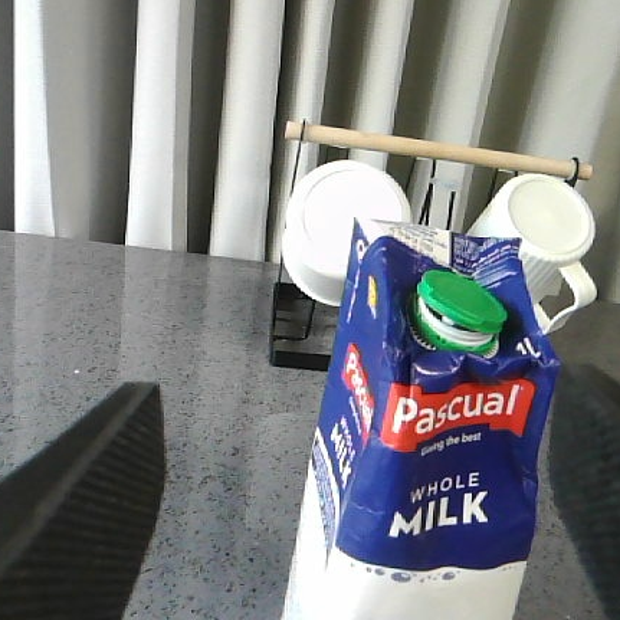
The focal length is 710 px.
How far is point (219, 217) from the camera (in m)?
0.71
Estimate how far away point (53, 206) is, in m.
0.68
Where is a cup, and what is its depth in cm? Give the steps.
Position in the image: (535, 209)
Edges: (504, 186), (591, 301)
Apparent size = √((591 − 504)² + (301 − 186)²) = 144 px
Physical size ≈ 10.0 cm
Depth = focal length × physical size ÷ apparent size = 710 × 10.0 ÷ 144 = 49.3 cm
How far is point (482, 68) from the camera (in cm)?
65.9
